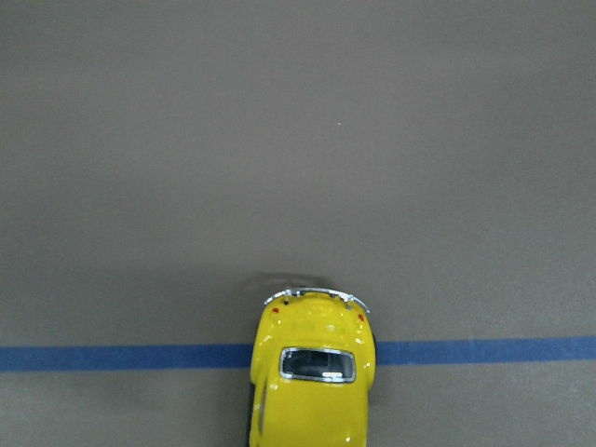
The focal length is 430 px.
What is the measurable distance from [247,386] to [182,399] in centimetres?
2.8

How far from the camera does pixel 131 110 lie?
187 millimetres

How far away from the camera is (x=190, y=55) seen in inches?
7.41

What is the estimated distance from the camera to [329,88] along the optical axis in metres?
0.19

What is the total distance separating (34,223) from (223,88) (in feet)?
0.33

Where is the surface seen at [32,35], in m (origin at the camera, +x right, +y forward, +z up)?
(-0.117, 0.187, 0.082)

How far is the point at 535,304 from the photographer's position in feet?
0.60

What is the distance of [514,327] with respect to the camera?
0.601 ft

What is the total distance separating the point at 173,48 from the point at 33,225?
0.10 meters

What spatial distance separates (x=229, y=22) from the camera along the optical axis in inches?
7.45

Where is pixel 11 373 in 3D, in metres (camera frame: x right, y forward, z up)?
(-0.120, 0.179, -0.064)

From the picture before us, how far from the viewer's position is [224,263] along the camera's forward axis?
0.18 metres

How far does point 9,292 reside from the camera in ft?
0.60

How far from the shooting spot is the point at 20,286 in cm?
18.2

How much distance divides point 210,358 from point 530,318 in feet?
0.45

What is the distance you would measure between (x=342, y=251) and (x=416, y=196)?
41 mm

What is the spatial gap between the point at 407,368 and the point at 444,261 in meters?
0.05

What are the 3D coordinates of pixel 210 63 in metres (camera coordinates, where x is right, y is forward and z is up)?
(-0.038, 0.188, 0.069)
